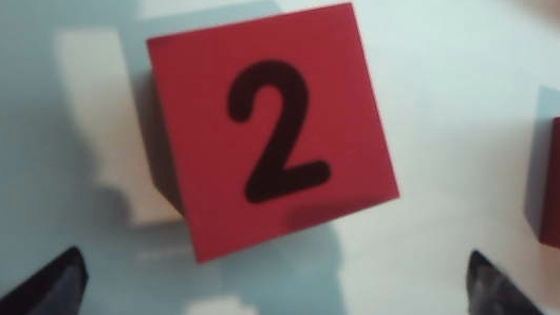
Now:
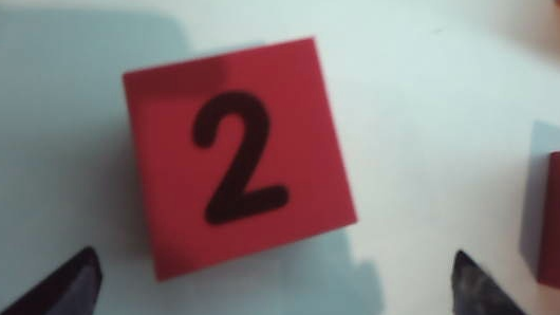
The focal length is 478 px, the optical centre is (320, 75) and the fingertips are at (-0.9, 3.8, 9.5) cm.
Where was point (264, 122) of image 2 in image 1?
[303, 94]
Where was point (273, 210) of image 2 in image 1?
[315, 187]
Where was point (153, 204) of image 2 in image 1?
[189, 183]
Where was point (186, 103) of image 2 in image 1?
[218, 72]
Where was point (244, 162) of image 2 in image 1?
[283, 136]
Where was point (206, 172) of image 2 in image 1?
[244, 148]
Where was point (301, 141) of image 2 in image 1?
[342, 114]
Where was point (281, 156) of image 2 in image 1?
[322, 130]
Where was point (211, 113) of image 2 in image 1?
[246, 84]
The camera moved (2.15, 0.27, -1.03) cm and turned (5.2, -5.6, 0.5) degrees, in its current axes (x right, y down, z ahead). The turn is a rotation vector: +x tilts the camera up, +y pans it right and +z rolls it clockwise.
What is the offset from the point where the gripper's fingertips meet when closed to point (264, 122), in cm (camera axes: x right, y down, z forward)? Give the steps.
Same point in image 1: (303, 94)
Lens distortion: small
With the camera's turn undone = (303, 94) rotated by (-5.2, 5.6, -0.5) degrees = (350, 138)
Disparity in x = 350 − 264 = 86 px
Pixels from centre = 350 − 320 = 30 px
Depth = (focal length × move right − pixels from centre × move ahead) / disparity = (478 × 2.15 − 30 × (-1.03)) / 86 = (1027.7 − (-30.9)) / 86 = 1058.6 / 86 = 12.3 cm
Right of the camera = (x − centre x) × depth / focal length = (264 − 320) × 12.3 / 478 = -1.4 cm
Down from the camera = (y − centre y) × depth / focal length = (122 − 75) × 12.3 / 478 = 1.2 cm
From the fingertips = (right, down, depth) − fingertips = (-1.4, 1.2, 12.3) − (-0.9, 3.8, 9.5) = (-0.5, -2.6, 2.8) cm
Would the fingertips close on that exact spot? no
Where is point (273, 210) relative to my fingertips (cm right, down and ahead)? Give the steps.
Same point in image 1: (315, 187)
Lens distortion: small
With the camera's turn undone = (315, 187) rotated by (-5.2, 5.6, -0.5) degrees = (364, 234)
Disparity in x = 364 − 273 = 91 px
Pixels from centre = 364 − 320 = 44 px
Depth = (focal length × move right − pixels from centre × move ahead) / disparity = (478 × 2.15 − 44 × (-1.03)) / 91 = (1027.7 − (-45.32)) / 91 = 1073.02 / 91 = 11.8 cm
Right of the camera = (x − centre x) × depth / focal length = (273 − 320) × 11.8 / 478 = -1.2 cm
Down from the camera = (y − centre y) × depth / focal length = (210 − 75) × 11.8 / 478 = 3.3 cm
From the fingertips = (right, down, depth) − fingertips = (-1.2, 3.3, 11.8) − (-0.9, 3.8, 9.5) = (-0.3, -0.5, 2.3) cm
Would the fingertips close on that exact spot? no
